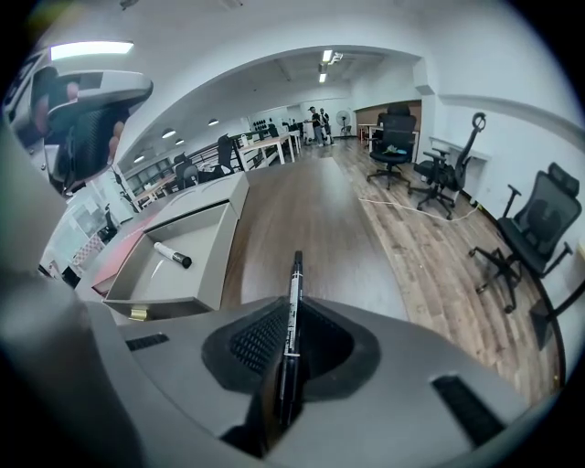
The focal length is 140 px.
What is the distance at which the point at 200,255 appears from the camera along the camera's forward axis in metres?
0.189

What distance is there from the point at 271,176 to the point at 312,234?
30.5cm

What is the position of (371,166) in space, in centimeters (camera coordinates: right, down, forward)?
(144.8, -122.3, 227.9)

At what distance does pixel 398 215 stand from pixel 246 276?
154.8 cm

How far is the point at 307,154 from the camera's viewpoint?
3.800 metres

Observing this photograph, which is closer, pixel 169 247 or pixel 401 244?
pixel 169 247

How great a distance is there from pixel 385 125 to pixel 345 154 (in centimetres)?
187.2

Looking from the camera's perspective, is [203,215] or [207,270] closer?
[207,270]

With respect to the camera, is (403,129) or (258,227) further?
(403,129)

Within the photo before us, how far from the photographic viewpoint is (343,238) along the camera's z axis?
0.177m

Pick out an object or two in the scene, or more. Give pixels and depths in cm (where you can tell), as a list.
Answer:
- black pen [293, 274]
- black-capped marker [171, 255]: 17.4 cm
- brown bench [311, 210]: 23.5 cm
- open grey box [218, 260]: 15.3 cm

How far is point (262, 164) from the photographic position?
330.4 cm

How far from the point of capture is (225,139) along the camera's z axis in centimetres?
195.7

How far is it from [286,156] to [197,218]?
438.3cm

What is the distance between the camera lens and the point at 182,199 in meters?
0.290

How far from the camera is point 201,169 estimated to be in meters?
1.870

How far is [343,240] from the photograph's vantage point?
17.3 centimetres

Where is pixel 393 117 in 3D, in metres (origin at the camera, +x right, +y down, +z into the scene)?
(1.296, -1.502, 1.266)
